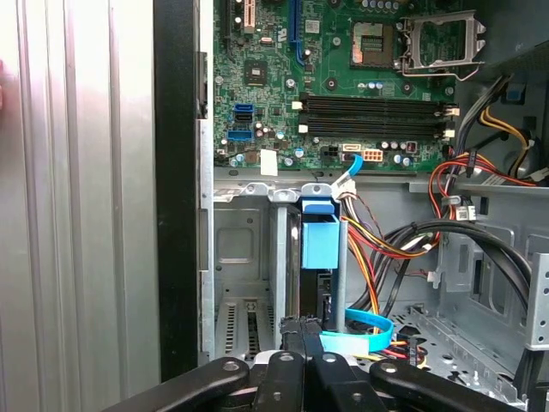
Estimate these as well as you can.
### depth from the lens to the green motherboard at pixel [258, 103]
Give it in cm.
Approximately 31.7 centimetres

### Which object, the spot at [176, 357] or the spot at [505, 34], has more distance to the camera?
The spot at [505, 34]

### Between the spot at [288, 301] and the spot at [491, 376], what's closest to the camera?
The spot at [288, 301]

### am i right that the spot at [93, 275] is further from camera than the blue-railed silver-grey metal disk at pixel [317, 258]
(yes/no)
Yes

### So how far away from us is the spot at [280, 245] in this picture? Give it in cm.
Approximately 19.3 centimetres

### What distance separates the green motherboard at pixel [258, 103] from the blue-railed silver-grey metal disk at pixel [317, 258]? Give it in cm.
Approximately 18.3 centimetres

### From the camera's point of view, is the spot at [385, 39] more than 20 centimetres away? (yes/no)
Yes

